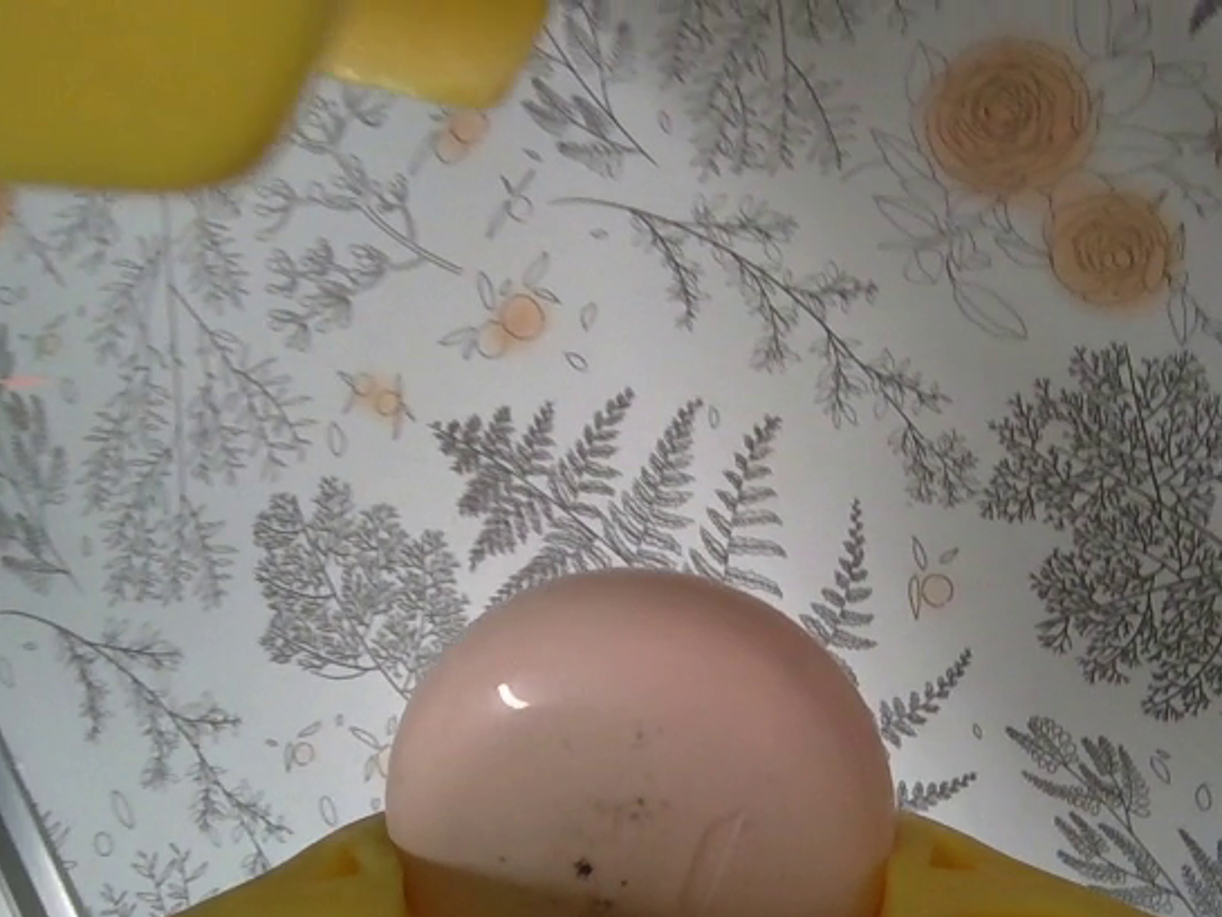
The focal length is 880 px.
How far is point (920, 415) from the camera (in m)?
0.210
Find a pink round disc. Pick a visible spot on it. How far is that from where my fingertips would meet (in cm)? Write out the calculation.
Where the fingertips would meet: at (638, 871), depth ≈ 9.3 cm
Pink round disc: at (644, 801), depth ≈ 7.4 cm
Forward = object depth − fingertip depth = 7.4 − 9.3 = -1.9 cm
Right of the fingertips ≈ 0.0 cm
Down from the fingertips ≈ -1.3 cm
Total distance = √(forward² + right² + down²) = √((-1.9)² + 0.0² + (-1.3)²) = 2.3 cm
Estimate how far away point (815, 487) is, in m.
0.214
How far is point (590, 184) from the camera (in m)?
0.232
